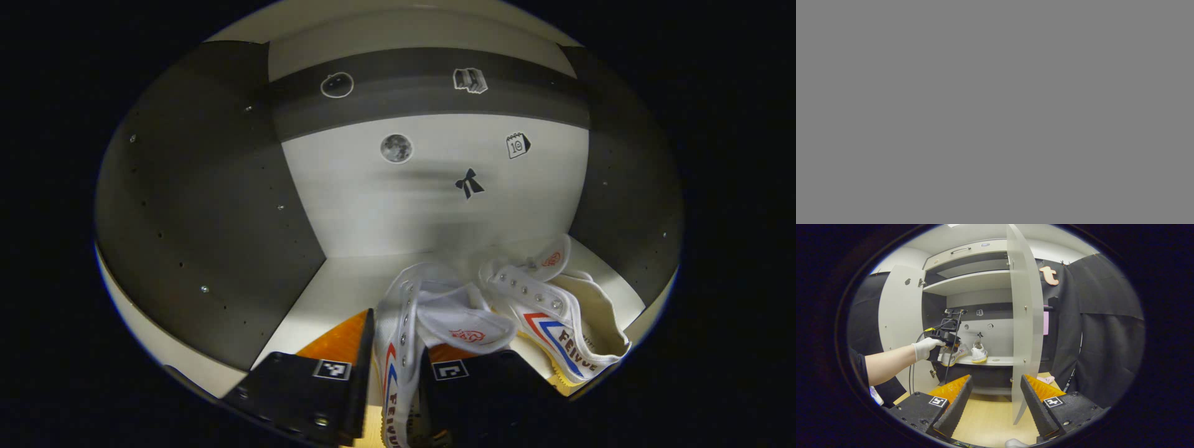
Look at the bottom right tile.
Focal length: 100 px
Q: What's the distance from my viewpoint to the shoe cabinet seen at 970,283 (cm)? No need to be exact.
A: Approximately 44 centimetres.
Q: Camera-to-surface at 1067,328 range (cm)? No need to be exact.
A: Approximately 81 centimetres.
Q: Camera-wise, the surface at 925,337 or the surface at 912,321, which is closer?
A: The surface at 912,321.
